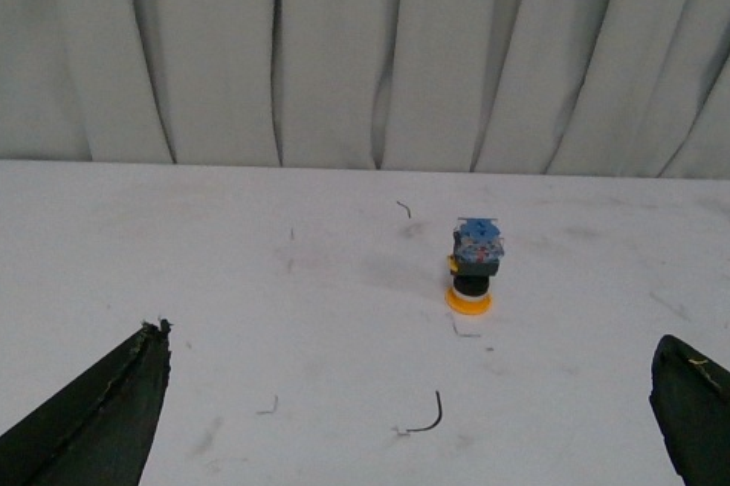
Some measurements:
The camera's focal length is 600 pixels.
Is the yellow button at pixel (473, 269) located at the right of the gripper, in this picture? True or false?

True.

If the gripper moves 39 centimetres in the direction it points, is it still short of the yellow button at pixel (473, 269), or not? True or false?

False.

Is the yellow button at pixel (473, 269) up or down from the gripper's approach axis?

Down.

